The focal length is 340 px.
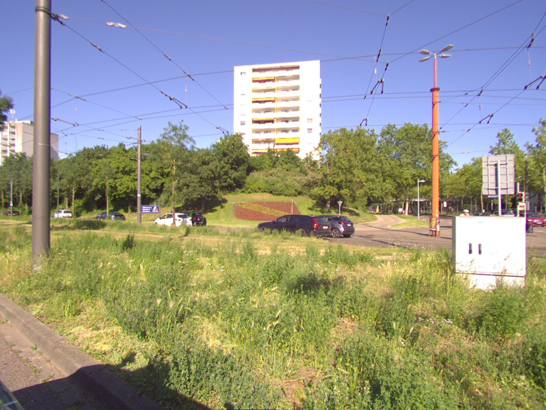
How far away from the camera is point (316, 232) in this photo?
18638 millimetres

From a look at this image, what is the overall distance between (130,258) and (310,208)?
41.9m

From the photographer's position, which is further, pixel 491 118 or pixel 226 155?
pixel 226 155

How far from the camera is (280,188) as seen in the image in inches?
2105

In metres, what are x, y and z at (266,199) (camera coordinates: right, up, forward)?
(-1.15, 0.83, 52.46)

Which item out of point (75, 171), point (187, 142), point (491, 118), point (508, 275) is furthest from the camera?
point (75, 171)

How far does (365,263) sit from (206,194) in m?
36.0

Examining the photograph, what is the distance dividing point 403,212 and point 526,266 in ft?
197

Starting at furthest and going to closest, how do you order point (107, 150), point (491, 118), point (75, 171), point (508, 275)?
point (107, 150)
point (75, 171)
point (491, 118)
point (508, 275)

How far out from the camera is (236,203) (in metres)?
50.7

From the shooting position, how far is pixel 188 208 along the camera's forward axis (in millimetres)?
50777

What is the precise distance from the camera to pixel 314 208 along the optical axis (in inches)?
1951

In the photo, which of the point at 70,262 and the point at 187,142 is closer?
the point at 70,262

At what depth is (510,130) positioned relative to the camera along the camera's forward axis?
56111mm

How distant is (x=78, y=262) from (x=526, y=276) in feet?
29.0

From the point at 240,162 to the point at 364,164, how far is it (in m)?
30.8

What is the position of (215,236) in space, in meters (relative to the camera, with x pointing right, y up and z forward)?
(-3.23, -1.69, 18.80)

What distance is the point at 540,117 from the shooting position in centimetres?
4705

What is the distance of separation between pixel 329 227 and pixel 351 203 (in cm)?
3306

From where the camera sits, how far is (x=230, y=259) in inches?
384

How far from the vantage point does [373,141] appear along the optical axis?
74.3 meters

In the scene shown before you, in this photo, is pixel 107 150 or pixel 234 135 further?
pixel 107 150

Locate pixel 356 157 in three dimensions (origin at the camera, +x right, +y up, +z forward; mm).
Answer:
(11282, 6281, 47232)
